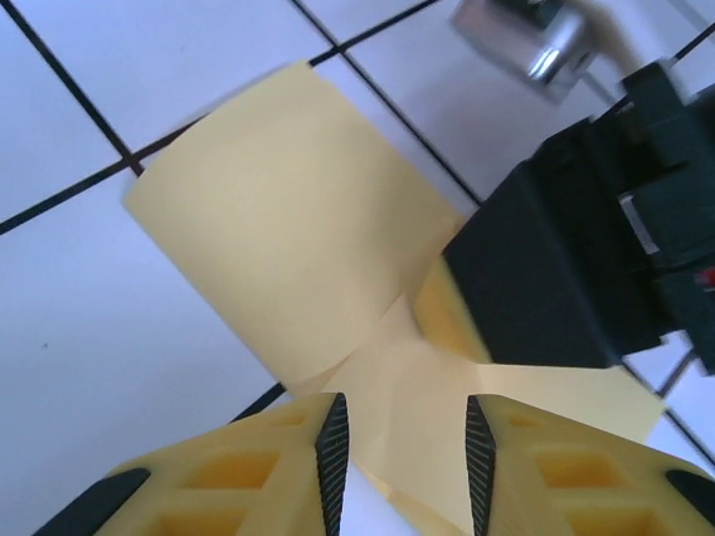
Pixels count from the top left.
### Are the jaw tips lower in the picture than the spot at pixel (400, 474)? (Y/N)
N

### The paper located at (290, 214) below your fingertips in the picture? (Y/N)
N

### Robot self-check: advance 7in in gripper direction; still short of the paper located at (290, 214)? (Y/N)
N

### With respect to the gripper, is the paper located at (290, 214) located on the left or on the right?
left

